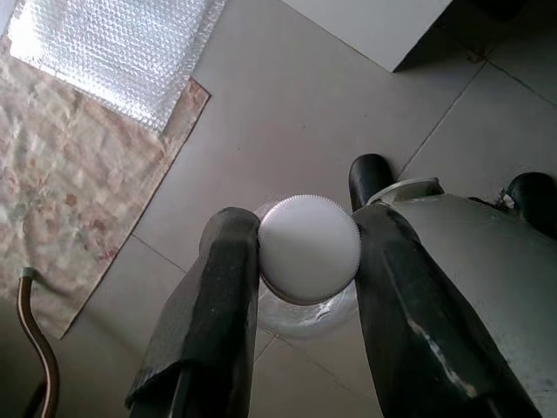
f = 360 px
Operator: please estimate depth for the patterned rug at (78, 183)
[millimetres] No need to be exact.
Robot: 666 mm
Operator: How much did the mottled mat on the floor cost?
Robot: I can't tell its price from a photo.
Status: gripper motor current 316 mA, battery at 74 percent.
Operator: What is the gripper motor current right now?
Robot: The gripper motor current is 316 mA.
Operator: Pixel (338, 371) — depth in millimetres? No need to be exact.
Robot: 659 mm
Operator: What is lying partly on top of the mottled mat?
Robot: A sheet of bubble wrap.
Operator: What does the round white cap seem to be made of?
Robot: Plastic.
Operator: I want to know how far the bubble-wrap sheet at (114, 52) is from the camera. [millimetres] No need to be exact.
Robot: 575 mm
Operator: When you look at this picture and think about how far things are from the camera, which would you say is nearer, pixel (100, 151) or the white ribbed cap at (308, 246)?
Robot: the white ribbed cap at (308, 246)
